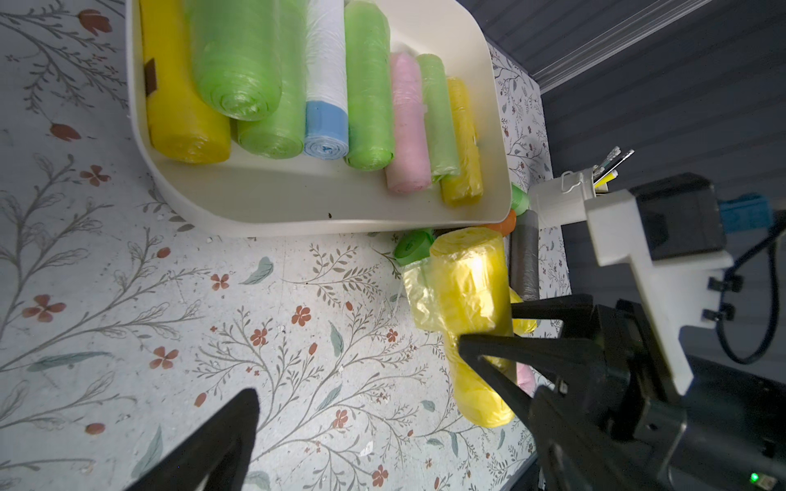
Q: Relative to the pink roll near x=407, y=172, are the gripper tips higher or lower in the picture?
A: Lower
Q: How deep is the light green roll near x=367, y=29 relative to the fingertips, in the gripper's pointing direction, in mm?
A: 251 mm
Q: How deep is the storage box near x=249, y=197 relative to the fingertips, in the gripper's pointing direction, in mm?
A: 153 mm
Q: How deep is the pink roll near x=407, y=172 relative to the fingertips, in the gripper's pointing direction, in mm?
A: 230 mm
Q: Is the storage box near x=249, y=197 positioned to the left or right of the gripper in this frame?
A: Left
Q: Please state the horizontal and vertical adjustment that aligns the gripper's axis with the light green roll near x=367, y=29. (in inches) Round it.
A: 1 in to the left, then 6 in up
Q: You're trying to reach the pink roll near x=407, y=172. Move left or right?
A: Right
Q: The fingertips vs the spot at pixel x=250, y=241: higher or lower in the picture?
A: Lower
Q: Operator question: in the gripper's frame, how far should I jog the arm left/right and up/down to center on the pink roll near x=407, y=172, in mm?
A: 17 mm to the right, then 20 mm up
